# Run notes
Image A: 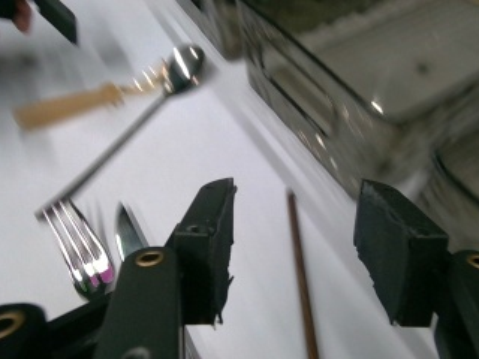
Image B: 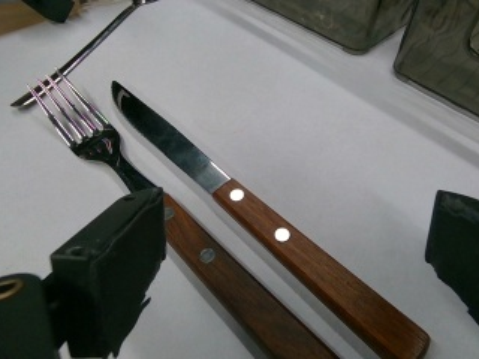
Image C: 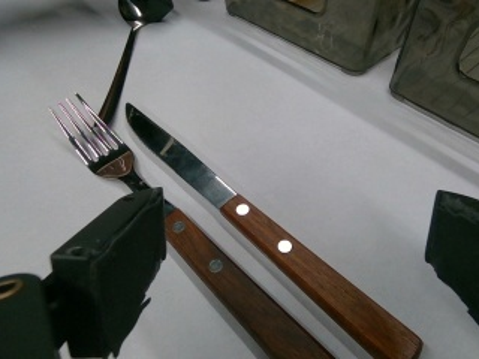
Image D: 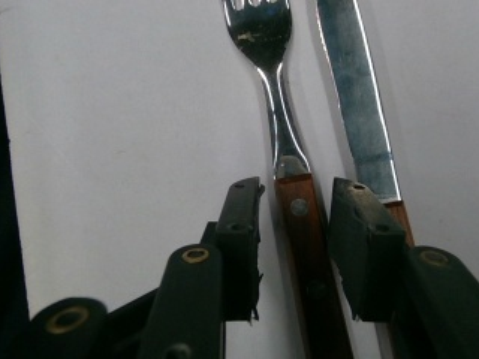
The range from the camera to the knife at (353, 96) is 11 cm.
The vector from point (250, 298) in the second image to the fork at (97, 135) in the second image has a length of 12 cm.
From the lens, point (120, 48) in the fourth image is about 12 cm away.
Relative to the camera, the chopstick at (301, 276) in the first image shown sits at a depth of 18 cm.
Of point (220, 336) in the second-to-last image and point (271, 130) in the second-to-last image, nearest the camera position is point (220, 336) in the second-to-last image.
